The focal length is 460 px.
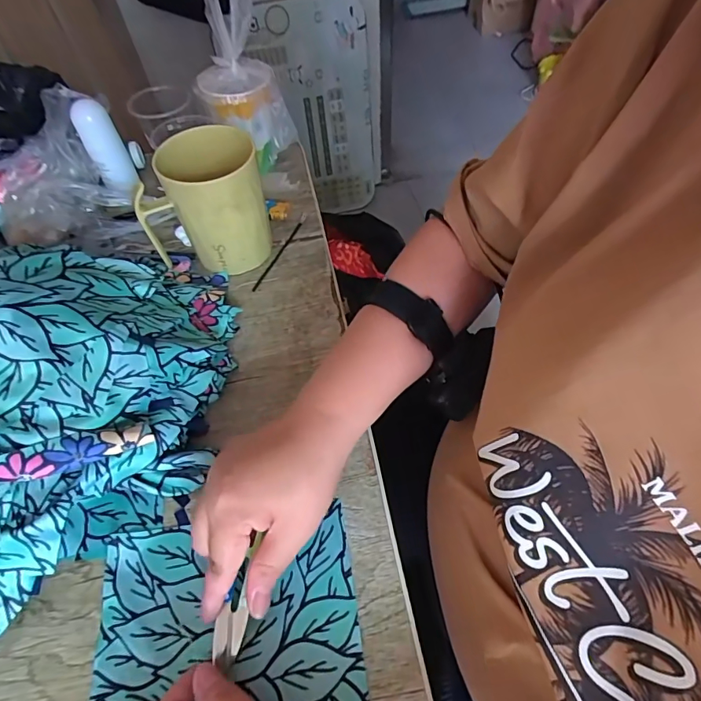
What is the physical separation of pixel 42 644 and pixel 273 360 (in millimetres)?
234

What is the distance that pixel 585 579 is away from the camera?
0.186 metres

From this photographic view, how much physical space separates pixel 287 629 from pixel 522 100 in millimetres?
2344

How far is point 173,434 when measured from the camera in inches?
12.55

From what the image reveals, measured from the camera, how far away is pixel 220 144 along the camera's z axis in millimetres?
399

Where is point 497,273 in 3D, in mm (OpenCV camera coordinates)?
(96, -50, 299)

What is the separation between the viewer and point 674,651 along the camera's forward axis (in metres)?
0.159

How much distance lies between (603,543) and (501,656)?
110 mm

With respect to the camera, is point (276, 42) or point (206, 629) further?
point (276, 42)

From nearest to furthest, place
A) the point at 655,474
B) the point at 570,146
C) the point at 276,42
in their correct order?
the point at 655,474 → the point at 570,146 → the point at 276,42

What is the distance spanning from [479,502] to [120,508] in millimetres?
239

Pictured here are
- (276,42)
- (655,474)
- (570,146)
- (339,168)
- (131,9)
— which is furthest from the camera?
(339,168)

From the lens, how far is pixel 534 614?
0.643 ft

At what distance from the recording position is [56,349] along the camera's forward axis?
29.3cm

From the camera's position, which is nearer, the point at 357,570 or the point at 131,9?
the point at 357,570

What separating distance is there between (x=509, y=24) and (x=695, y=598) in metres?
2.836

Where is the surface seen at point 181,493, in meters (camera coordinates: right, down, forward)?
(-0.117, 0.099, 0.316)

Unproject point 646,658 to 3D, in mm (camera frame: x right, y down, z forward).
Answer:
(106, 111, 164)

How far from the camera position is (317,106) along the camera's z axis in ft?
4.321

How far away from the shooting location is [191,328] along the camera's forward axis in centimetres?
36.8

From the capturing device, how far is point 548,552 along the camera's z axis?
197 millimetres

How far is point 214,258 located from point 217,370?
11.8 cm

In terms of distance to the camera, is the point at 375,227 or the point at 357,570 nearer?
the point at 357,570
